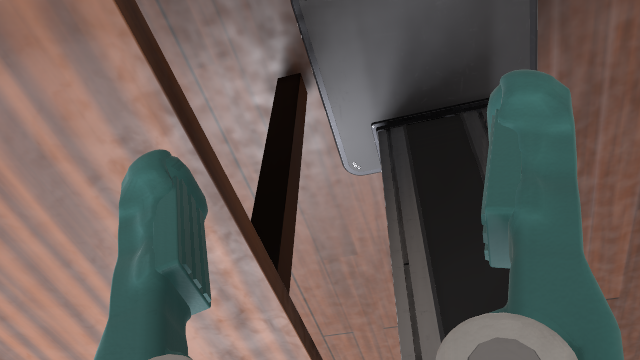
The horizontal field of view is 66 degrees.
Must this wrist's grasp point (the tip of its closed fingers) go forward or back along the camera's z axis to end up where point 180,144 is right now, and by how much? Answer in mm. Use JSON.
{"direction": "forward", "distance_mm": 293}

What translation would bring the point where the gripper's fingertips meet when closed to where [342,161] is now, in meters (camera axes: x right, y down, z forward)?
(0.045, -0.032, 0.930)

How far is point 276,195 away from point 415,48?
1.186 feet

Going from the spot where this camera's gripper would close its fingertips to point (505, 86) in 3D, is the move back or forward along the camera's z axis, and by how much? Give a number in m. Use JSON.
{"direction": "back", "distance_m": 0.021}

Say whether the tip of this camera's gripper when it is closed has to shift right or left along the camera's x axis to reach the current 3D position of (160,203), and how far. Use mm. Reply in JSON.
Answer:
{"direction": "left", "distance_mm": 40}

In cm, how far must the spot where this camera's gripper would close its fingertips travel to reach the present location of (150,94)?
30.1

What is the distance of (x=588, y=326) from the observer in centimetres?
6.5

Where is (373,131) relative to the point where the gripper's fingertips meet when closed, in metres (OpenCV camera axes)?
(0.104, -0.090, 0.867)

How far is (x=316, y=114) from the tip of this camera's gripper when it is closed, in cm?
115.5

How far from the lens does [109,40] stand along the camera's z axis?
356 millimetres

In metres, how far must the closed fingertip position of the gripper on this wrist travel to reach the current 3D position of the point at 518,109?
0.044

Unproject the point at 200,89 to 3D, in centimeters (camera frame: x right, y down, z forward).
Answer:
(-29.9, -22.7, 122.8)

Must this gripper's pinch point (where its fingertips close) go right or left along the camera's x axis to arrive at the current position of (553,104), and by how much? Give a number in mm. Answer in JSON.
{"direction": "right", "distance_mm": 42}

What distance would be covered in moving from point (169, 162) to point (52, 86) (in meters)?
0.322

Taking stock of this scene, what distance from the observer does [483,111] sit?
0.930 metres

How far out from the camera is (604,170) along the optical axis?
4.462 ft

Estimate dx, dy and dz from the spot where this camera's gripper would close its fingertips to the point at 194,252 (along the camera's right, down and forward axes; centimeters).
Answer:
(-3.1, 2.4, -1.7)

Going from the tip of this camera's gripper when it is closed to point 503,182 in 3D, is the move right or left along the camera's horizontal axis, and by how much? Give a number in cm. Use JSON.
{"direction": "right", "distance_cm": 2.9}

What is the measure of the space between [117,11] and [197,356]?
1.504ft

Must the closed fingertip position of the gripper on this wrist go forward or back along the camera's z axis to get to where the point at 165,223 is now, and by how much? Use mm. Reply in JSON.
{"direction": "back", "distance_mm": 18}
